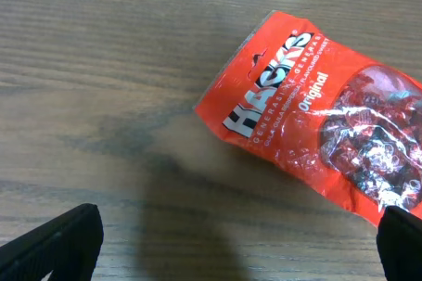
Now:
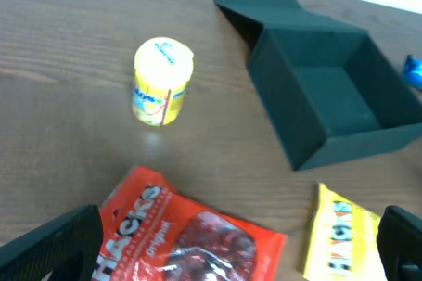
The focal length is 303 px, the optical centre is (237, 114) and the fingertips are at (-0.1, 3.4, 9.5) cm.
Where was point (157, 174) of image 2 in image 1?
[304, 21]
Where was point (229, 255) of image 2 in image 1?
[411, 127]
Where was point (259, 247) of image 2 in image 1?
out of view
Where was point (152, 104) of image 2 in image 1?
out of view
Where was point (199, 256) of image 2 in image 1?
[368, 122]
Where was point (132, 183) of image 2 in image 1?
[272, 29]
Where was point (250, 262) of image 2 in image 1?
out of view
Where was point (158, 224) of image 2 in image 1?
[312, 76]
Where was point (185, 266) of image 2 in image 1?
[347, 132]
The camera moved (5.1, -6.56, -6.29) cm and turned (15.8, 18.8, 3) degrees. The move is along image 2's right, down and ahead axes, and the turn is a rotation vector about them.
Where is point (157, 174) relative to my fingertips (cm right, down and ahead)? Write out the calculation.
Match in image 1: (304, 21)
Lens distortion: small
Corrected for the turn = (304, 21) rotated by (-15.8, -18.8, -3) degrees = (200, 108)
Disparity in y = 108 - 174 = -66 px
Pixels from centre = 108 - 114 = -6 px
Depth = (focal length * move down - pixels from centre * move ahead) / disparity = (303 * (-6.56) - (-6) * (-6.29)) / (-66) = (-1987.68 - 37.74) / (-66) = -2025.42 / (-66) = 30.7 cm
Right of the camera = (x - centre x) * depth / focal length = (157 - 237) * 30.7 / 303 = -8.1 cm
Down from the camera = (y - centre y) * depth / focal length = (174 - 114) * 30.7 / 303 = 6.1 cm
Offset = (right, down, depth) - fingertips = (-8.1, 6.1, 30.7) - (-0.1, 3.4, 9.5) = (-8.0, 2.7, 21.2) cm
Would the fingertips close on that exact spot? no
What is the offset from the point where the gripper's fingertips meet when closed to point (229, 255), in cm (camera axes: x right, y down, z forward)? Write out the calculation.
Match in image 1: (411, 127)
Lens distortion: small
Corrected for the turn = (411, 127) rotated by (-15.8, -18.8, -3) degrees = (303, 202)
Disparity in x = 303 - 229 = 74 px
Pixels from centre = 303 - 237 = 66 px
Depth = (focal length * move right - pixels from centre * move ahead) / disparity = (303 * 5.1 - 66 * (-6.29)) / 74 = (1545.3 - (-415.14)) / 74 = 1960.44 / 74 = 26.5 cm
Right of the camera ~ -0.7 cm
Down from the camera ~ 12.5 cm
Offset = (right, down, depth) - fingertips = (-0.7, 12.5, 26.5) - (-0.1, 3.4, 9.5) = (-0.6, 9.1, 17.0) cm
Would the fingertips close on that exact spot? no
